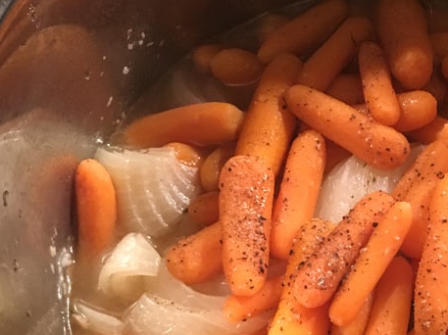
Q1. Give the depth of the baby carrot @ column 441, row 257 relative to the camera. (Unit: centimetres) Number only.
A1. 39.6

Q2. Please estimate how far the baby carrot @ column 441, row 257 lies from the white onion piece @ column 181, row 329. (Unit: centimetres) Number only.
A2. 9.3

